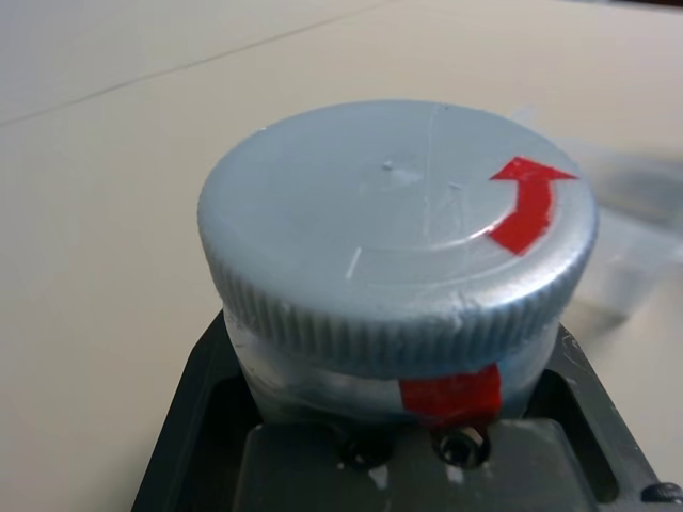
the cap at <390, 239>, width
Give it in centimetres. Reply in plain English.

About 6 cm.

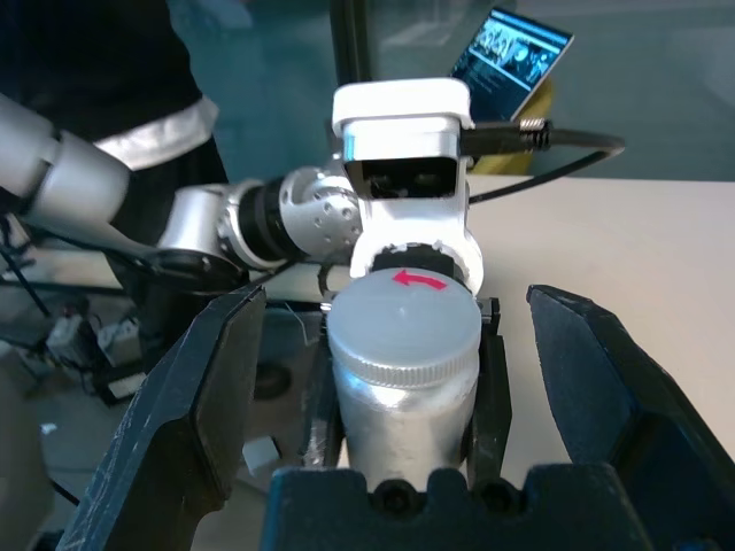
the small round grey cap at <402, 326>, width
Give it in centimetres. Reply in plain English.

About 5 cm.

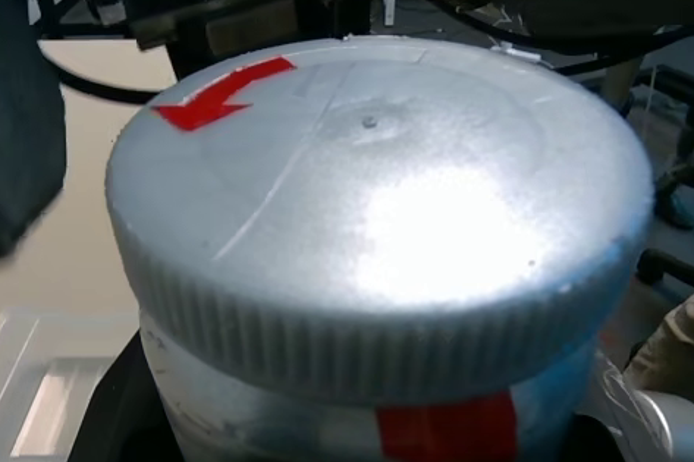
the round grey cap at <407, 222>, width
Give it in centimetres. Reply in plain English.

About 6 cm.

